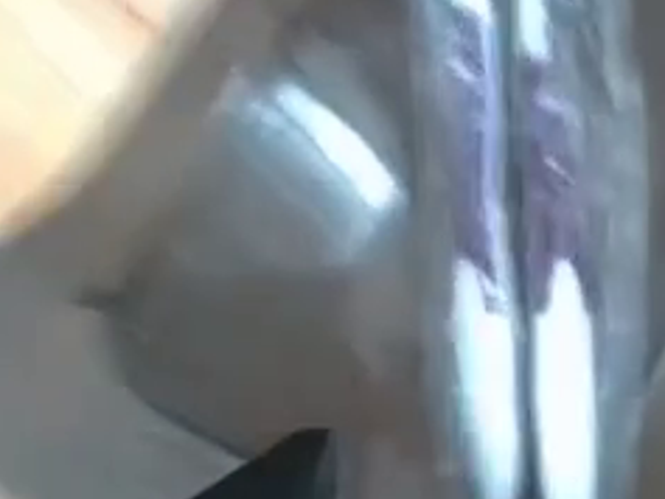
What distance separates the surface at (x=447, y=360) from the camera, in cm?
I'd say 20.3 cm.
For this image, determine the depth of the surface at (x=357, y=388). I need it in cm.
21.4 cm.
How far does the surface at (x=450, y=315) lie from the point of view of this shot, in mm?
197 mm from the camera.
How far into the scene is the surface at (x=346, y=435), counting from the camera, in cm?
Roughly 21.3 cm from the viewpoint.
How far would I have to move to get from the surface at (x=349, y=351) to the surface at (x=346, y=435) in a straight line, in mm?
approx 20 mm
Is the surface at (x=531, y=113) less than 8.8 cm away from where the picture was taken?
no
